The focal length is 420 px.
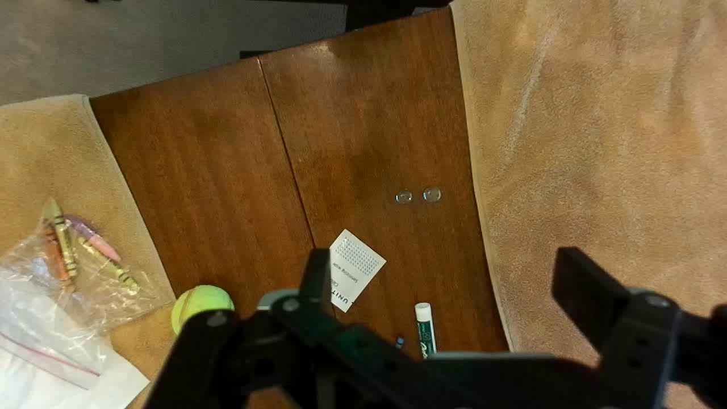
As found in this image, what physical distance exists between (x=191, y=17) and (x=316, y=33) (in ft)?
1.129

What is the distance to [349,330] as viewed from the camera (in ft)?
0.317

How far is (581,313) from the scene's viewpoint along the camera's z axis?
14.0cm

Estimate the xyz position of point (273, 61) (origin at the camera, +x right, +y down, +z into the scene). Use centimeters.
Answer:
(-10.3, -16.3, 46.3)

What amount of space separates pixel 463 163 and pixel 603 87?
185mm

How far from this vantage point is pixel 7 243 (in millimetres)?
454

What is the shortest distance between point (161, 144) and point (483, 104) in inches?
14.47

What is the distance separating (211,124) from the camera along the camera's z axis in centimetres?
46.4

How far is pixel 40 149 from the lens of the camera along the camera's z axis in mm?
444

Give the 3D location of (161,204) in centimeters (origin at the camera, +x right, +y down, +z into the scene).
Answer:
(-23.0, -0.4, 46.9)

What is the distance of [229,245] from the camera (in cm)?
48.1

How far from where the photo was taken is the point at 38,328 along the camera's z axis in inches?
17.18

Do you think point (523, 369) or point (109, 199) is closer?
point (523, 369)

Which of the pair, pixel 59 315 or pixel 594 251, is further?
pixel 594 251

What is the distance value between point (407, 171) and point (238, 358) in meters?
0.398

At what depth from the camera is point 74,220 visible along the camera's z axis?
1.482ft
